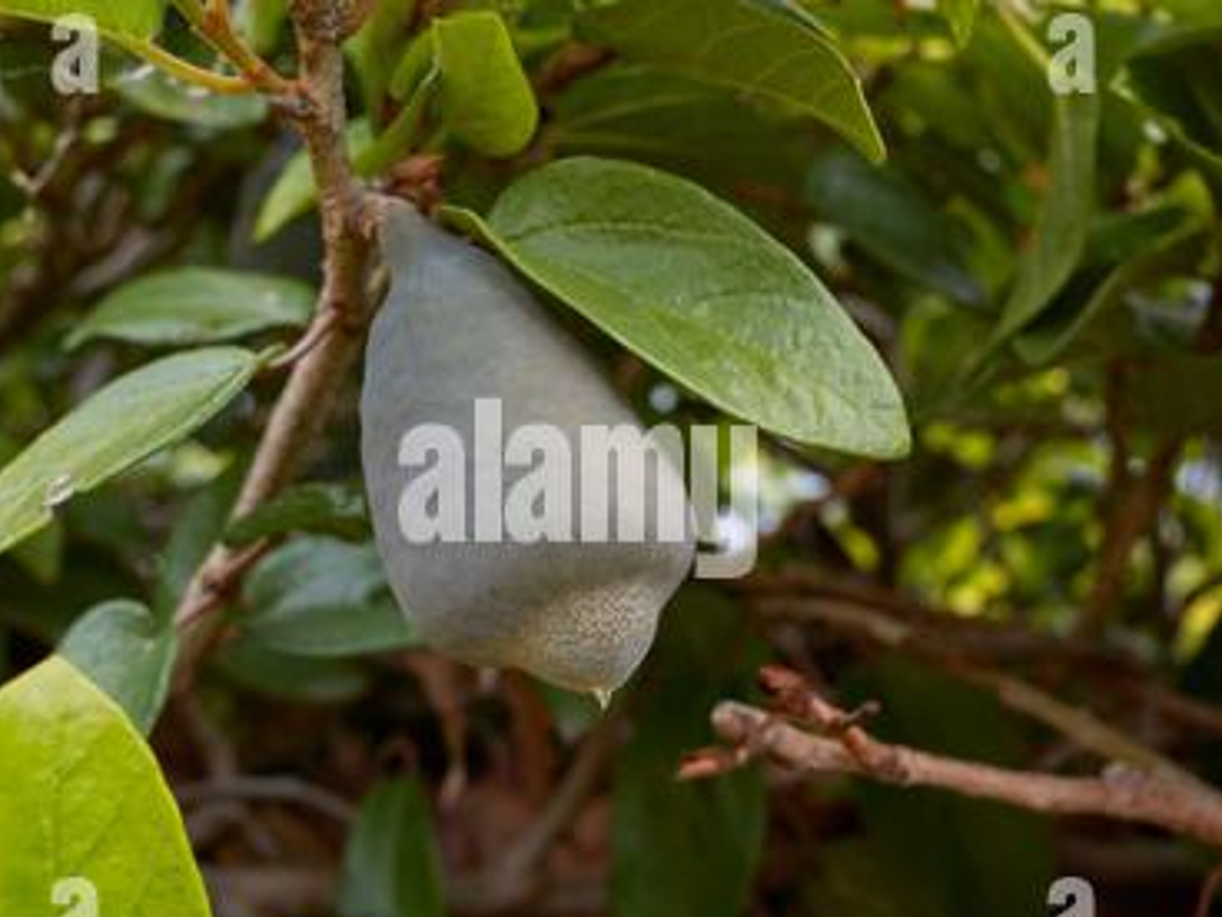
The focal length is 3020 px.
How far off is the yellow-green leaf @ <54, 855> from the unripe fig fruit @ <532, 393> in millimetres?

83 millimeters

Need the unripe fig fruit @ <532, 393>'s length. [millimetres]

62 millimeters

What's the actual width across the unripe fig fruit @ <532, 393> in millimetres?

33 millimeters

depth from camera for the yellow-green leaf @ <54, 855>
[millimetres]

298 millimeters

